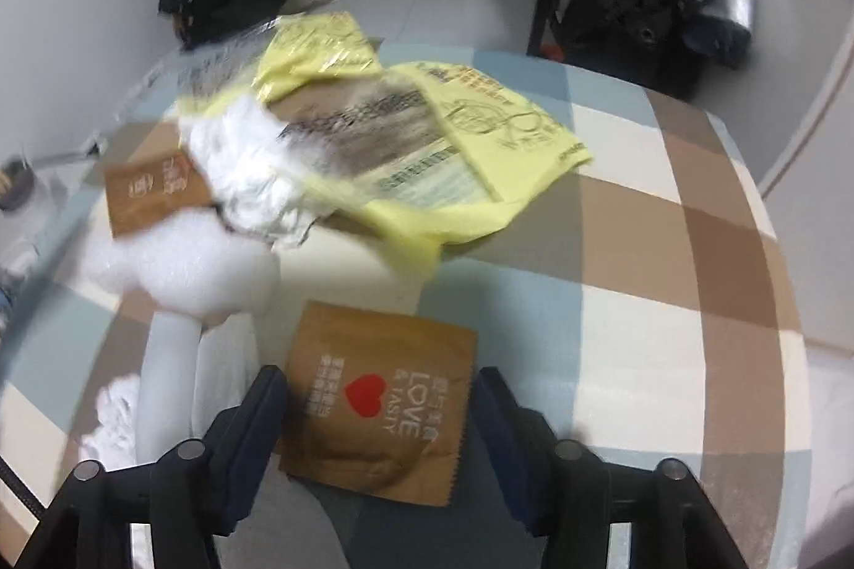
Prompt: Could a parallel gripper set to 3 centimetres close around the red heart at [364, 391]? Return a boolean.
Response: True

Prompt: For this image, determine the depth of the brown snack wrapper at [375, 419].
Response: 11 centimetres

Prompt: Checking: how far is the red heart at [364, 391] from the brown snack wrapper at [375, 419]?
Response: 1 centimetre

